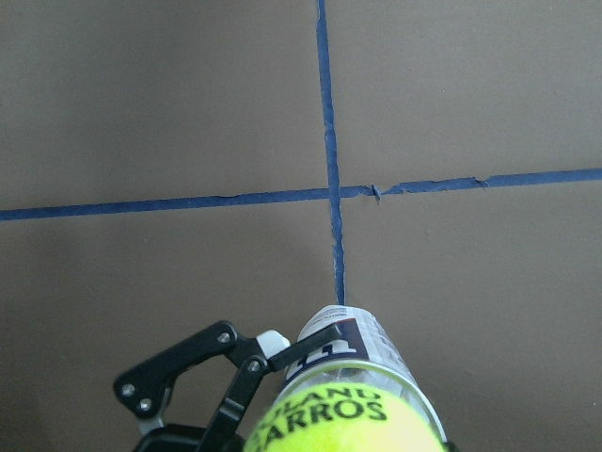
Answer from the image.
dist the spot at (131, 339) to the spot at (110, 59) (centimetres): 26.6
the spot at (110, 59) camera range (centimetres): 41.8
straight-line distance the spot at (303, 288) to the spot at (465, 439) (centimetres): 18.9
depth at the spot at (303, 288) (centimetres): 39.2
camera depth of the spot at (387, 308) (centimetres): 38.6
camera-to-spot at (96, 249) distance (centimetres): 40.8
